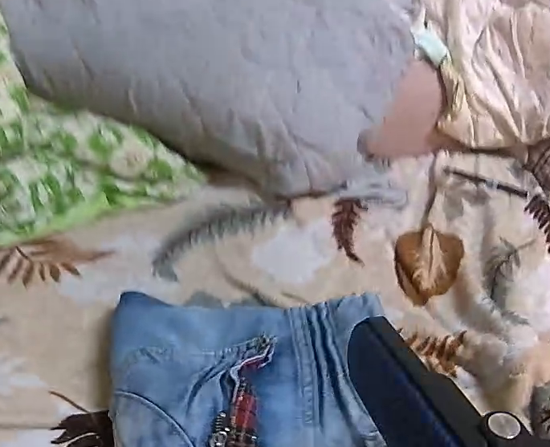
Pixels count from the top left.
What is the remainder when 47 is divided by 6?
The remainder is 5.
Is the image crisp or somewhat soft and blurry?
Somewhat soft and blurry
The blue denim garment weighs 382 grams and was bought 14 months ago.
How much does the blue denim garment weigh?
The blue denim garment weighs 382 grams.
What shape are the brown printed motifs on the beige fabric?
They are shaped like leaves.
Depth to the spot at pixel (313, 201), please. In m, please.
0.642 m
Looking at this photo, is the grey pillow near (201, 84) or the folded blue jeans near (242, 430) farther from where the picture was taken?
the grey pillow
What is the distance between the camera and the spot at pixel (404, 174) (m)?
0.775 m
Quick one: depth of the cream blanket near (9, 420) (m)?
0.305 m
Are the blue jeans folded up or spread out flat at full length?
Folded up
